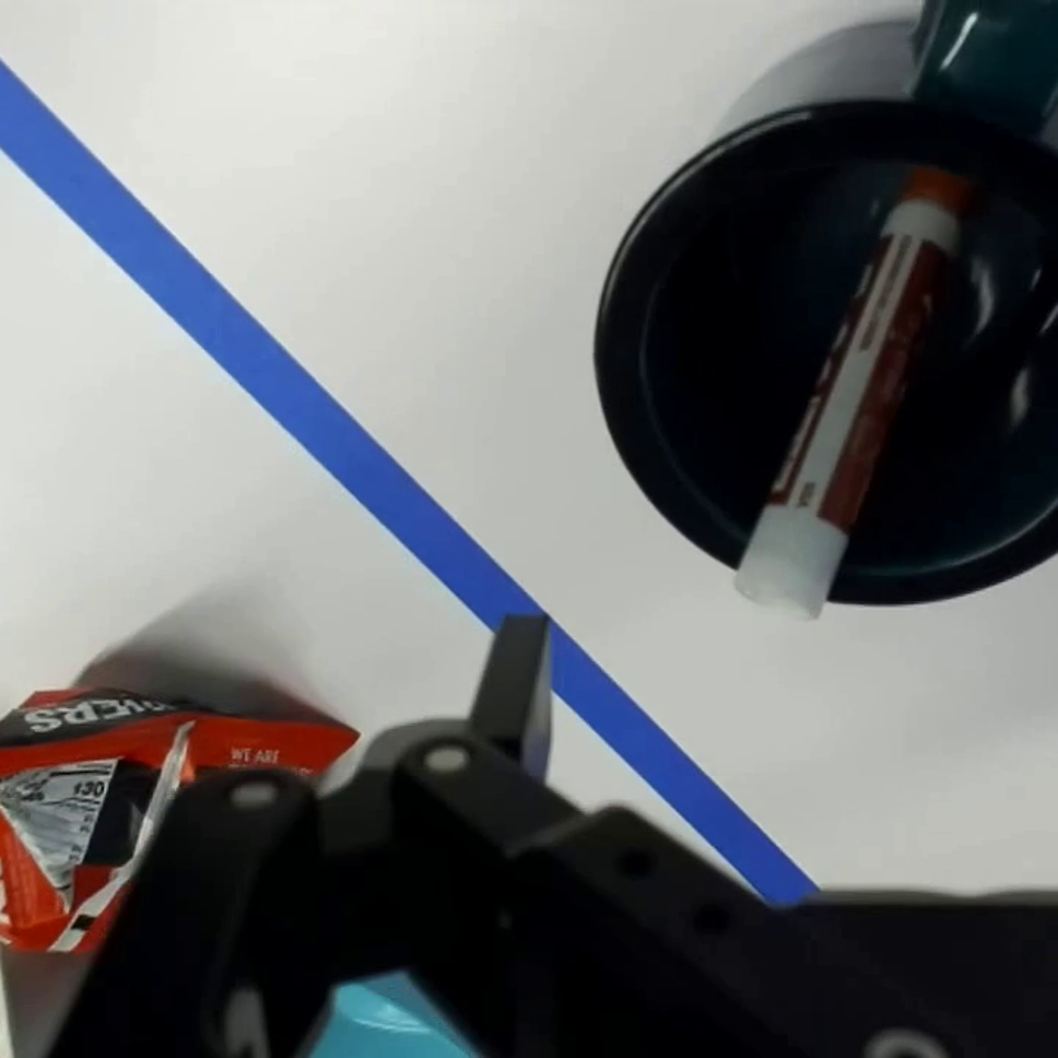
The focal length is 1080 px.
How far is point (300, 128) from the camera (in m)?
0.298
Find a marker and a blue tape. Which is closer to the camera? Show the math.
Marker: pixel (858, 382), depth ≈ 21.5 cm
Blue tape: pixel (350, 457), depth ≈ 36.0 cm
Comparison: 21.5 < 36.0
Closer to the camera: marker
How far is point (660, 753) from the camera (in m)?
0.406
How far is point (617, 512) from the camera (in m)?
0.348
